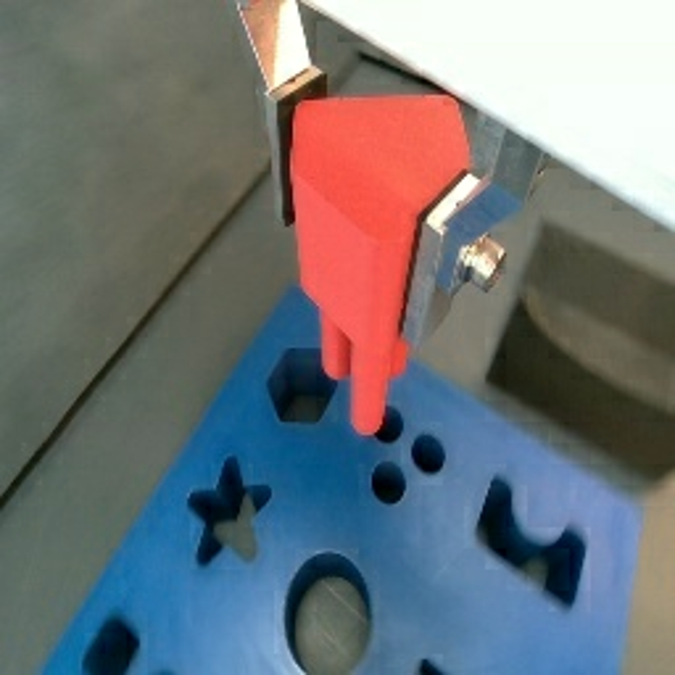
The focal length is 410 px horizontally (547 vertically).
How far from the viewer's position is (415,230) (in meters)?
0.117

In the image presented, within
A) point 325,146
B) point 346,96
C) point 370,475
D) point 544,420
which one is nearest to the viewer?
point 325,146

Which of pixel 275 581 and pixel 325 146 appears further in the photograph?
pixel 275 581

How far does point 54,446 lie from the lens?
0.300m

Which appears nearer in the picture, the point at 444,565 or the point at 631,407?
the point at 444,565

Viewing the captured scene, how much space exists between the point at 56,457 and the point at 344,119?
0.285 metres

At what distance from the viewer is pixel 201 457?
0.788ft

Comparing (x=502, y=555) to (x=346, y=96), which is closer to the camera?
(x=502, y=555)

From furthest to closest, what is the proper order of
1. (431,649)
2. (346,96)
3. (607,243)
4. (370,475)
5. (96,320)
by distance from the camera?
(346,96) → (607,243) → (96,320) → (370,475) → (431,649)

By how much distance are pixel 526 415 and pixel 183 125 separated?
33.8cm

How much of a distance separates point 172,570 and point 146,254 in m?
0.213

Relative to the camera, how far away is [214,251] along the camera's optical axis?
37.5cm

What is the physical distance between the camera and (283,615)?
204 millimetres

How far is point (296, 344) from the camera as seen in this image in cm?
27.0

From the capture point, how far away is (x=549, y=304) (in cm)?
32.9

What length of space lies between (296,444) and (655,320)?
275 millimetres

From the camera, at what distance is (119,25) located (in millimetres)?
316

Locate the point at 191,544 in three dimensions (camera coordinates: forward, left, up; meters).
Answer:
(0.219, 0.074, -0.082)

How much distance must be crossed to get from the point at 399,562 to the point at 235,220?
278 mm

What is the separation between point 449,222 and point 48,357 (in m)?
0.304

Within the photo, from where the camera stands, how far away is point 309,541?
0.713 ft

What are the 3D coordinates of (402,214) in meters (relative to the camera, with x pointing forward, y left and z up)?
(0.117, -0.021, 0.027)

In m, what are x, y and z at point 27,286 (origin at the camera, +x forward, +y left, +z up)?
(0.286, 0.211, 0.029)
